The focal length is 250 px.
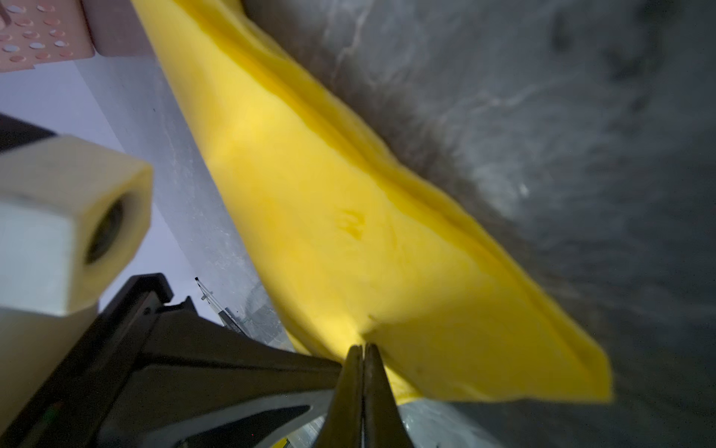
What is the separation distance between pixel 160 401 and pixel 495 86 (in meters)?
0.124

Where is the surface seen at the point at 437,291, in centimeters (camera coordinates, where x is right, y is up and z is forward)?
(1.7, -1.6, 5.7)

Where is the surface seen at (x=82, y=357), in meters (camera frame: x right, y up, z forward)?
(-0.104, -0.049, 0.093)

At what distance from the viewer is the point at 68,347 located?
0.093 metres

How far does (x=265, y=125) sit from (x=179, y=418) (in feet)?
0.303

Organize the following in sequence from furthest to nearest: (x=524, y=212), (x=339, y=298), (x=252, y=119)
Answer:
1. (x=339, y=298)
2. (x=252, y=119)
3. (x=524, y=212)

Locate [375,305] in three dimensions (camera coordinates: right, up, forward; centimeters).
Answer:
(0.4, -2.5, 7.4)

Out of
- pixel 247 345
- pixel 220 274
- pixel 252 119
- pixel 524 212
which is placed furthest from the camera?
pixel 220 274

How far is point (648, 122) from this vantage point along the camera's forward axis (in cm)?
2.9

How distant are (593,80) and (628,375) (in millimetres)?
44

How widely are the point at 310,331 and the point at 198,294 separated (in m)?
0.735

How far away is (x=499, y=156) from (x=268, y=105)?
0.050 meters

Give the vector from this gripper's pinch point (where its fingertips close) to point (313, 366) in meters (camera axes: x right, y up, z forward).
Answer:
(-0.020, -0.012, 0.017)

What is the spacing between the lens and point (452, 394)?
7.3 cm

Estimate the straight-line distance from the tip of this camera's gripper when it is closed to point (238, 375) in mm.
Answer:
48

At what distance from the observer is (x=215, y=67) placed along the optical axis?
62mm

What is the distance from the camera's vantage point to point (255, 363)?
103 mm

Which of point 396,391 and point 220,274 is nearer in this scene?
point 396,391

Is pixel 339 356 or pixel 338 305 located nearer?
pixel 338 305

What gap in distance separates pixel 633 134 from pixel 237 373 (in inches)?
4.92

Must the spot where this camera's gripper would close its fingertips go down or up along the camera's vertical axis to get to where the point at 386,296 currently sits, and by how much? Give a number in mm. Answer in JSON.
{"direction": "up", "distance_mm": 30}

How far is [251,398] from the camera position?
0.093 m

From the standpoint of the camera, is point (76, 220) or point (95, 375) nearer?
point (76, 220)

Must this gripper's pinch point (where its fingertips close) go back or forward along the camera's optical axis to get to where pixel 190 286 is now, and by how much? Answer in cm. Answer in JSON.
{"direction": "forward", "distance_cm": 58.1}

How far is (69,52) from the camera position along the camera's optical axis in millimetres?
234

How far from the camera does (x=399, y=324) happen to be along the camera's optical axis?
7.1cm

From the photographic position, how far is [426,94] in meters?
0.044
